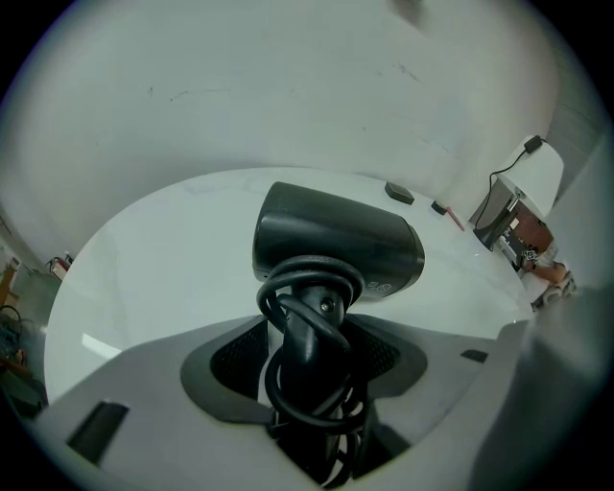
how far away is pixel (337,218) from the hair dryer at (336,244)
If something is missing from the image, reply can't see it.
Approximately 1.8 cm.
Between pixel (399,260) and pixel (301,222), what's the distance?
That's roughly 7.9 cm.
